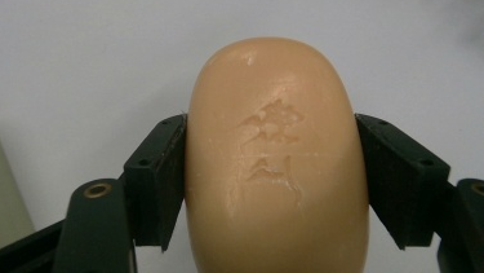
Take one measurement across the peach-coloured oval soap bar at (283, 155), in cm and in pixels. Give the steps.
Physical size ≈ 5.3 cm
Opposite edges: (186, 155), (362, 155)
Apparent size = 362 - 186 = 176 px
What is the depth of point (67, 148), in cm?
17.4
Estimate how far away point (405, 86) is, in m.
0.19
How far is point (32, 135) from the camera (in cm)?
17.8
